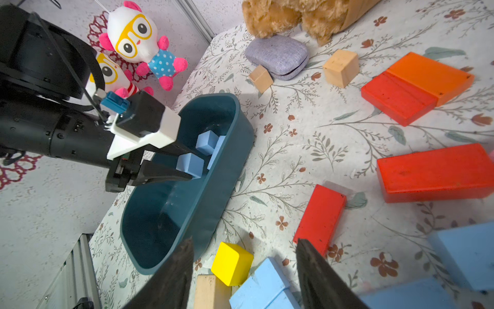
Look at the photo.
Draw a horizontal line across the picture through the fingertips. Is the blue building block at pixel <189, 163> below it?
no

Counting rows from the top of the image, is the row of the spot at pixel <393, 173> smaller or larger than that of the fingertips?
smaller

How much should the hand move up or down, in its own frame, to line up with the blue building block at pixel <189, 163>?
down by 1.7 inches

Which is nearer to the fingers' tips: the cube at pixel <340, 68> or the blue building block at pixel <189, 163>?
the blue building block

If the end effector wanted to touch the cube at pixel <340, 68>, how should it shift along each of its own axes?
right by 4.6 inches, up by 3.1 inches, forward by 6.8 inches

